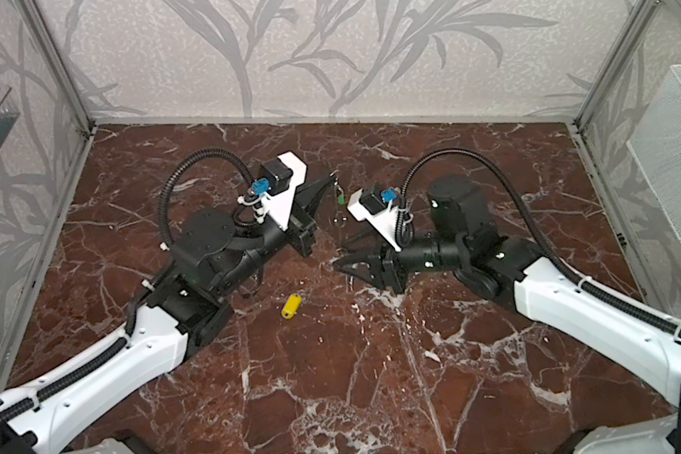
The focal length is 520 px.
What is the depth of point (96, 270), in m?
0.99
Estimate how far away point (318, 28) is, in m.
1.09
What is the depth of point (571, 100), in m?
1.25
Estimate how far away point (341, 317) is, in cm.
93.1
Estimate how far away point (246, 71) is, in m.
1.18
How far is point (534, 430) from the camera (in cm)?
81.7
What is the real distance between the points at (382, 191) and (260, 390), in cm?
41.4
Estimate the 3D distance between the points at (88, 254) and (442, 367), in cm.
69.0
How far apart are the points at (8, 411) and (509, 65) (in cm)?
110.6
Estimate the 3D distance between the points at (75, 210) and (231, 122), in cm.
39.3
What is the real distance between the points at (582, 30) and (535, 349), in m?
0.66
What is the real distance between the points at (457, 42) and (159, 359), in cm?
88.4
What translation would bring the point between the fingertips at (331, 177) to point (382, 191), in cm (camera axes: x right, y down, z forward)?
6.5, 1.7, -2.1
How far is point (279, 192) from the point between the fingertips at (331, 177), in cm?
12.7
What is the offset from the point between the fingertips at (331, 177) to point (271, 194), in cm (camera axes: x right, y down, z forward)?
-7.2, 1.7, -11.0
